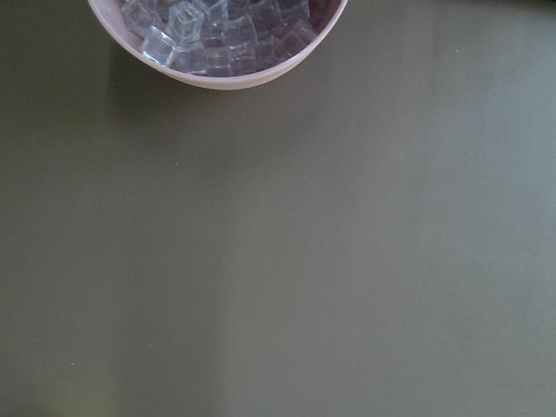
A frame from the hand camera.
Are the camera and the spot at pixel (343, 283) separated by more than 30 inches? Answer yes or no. No.
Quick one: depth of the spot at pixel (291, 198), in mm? About 368 millimetres.
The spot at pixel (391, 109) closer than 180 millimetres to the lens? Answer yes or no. No.
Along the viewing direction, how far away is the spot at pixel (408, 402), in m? About 0.364 metres.
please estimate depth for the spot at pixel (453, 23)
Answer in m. About 0.377 metres.
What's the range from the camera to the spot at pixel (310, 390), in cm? About 36.2 centimetres.
